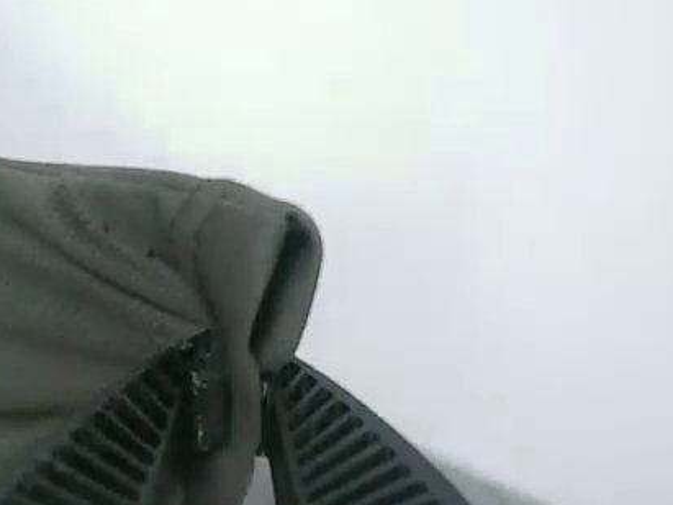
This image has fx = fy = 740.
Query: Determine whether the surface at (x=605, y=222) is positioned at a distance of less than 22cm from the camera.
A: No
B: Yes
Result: A: No
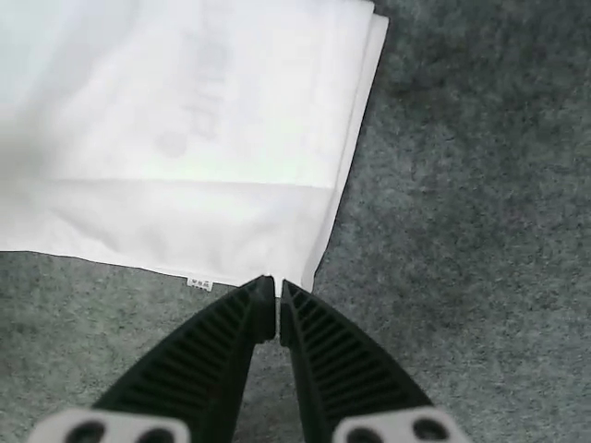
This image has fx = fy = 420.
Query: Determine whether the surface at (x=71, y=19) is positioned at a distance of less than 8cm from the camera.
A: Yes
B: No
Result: B: No
